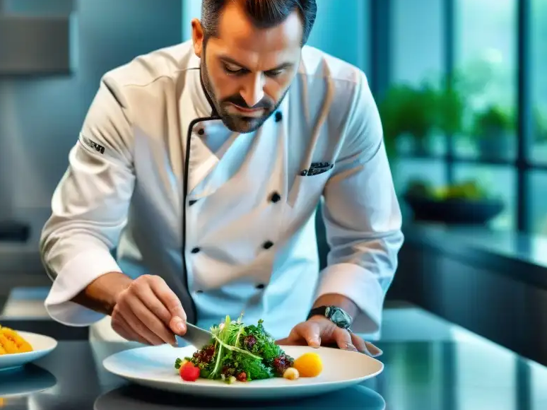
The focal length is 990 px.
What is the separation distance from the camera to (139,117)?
82.7 inches

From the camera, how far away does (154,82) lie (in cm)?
213

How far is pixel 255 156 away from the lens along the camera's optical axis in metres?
2.11

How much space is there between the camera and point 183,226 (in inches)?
84.8

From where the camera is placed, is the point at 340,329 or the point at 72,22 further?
the point at 72,22

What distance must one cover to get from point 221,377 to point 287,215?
2.48 ft

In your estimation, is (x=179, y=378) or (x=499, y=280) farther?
(x=499, y=280)

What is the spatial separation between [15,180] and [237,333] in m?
2.88

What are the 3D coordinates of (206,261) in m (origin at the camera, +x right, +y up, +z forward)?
(-0.15, -0.12, 2.17)

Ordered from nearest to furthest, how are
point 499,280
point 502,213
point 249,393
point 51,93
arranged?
point 249,393 < point 499,280 < point 51,93 < point 502,213

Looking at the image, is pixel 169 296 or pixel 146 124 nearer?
pixel 169 296

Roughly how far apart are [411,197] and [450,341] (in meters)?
2.52

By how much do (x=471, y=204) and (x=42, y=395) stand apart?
9.65 ft

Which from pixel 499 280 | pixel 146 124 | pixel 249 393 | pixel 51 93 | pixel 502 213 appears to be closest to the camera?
pixel 249 393

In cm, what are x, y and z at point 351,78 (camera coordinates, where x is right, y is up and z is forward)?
(17, 27, 215)

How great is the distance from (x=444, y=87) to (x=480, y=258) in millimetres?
1310

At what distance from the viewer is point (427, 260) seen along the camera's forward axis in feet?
13.4

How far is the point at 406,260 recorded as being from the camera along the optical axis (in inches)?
170

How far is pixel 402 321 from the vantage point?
2458 millimetres

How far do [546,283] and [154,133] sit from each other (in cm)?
140

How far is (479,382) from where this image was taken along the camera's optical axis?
5.28 ft

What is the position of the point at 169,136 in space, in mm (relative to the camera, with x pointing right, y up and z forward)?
(-224, 147, 2129)

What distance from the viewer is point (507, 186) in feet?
16.8
